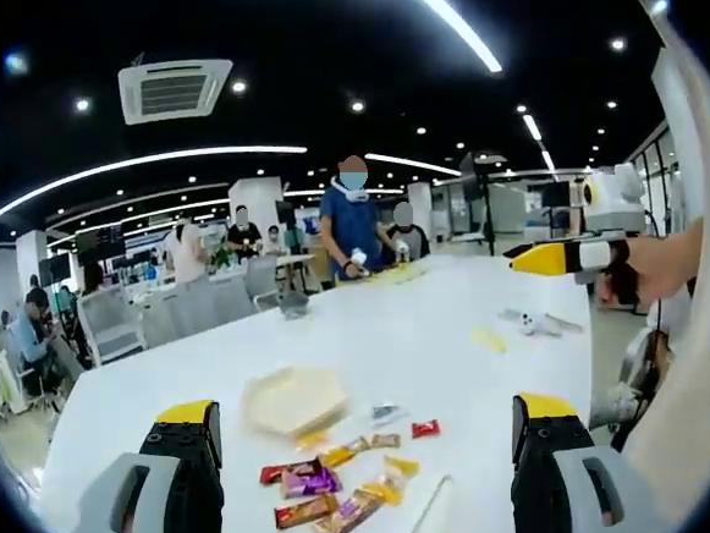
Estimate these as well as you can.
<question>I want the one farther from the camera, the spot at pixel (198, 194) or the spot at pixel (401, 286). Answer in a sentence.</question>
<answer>As for the spot at pixel (198, 194) and the spot at pixel (401, 286), the farther away is the spot at pixel (198, 194).</answer>
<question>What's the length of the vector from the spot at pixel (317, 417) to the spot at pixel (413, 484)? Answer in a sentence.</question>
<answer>In the real scene, the spot at pixel (317, 417) and the spot at pixel (413, 484) are separated by 19 cm, point to point.</answer>
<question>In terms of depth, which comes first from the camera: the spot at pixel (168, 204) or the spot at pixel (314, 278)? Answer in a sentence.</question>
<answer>Of the spot at pixel (168, 204) and the spot at pixel (314, 278), the lower depth value goes to the spot at pixel (314, 278).</answer>
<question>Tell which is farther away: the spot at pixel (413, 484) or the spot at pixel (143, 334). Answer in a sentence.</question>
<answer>Between the spot at pixel (143, 334) and the spot at pixel (413, 484), the one that lies farther from the camera is the spot at pixel (143, 334).</answer>
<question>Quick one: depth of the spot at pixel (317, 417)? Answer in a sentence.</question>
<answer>Relative to the camera, the spot at pixel (317, 417) sits at a depth of 37 cm.</answer>
